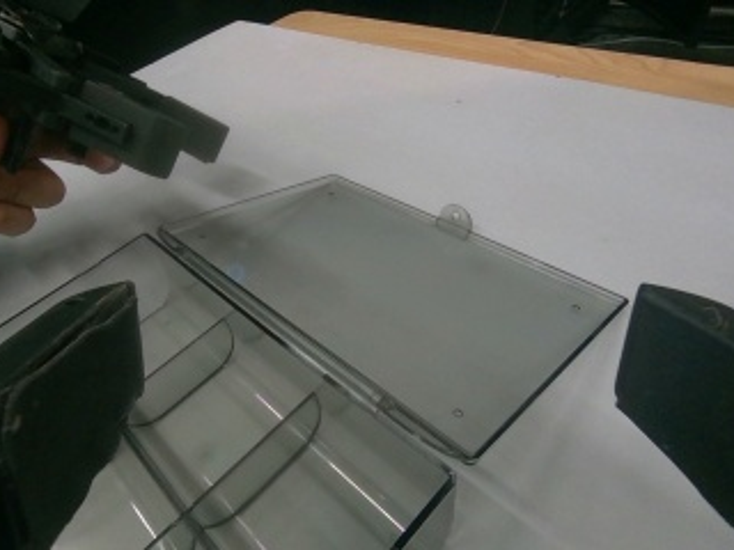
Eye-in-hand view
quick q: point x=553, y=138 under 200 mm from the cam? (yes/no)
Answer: No.
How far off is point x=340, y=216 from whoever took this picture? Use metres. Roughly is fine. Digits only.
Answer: 0.30
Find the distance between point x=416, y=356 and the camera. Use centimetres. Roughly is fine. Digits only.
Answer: 22
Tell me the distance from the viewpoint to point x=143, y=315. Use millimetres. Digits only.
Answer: 256
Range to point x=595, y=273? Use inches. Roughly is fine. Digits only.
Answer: 9
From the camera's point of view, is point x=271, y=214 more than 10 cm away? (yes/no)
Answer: Yes.
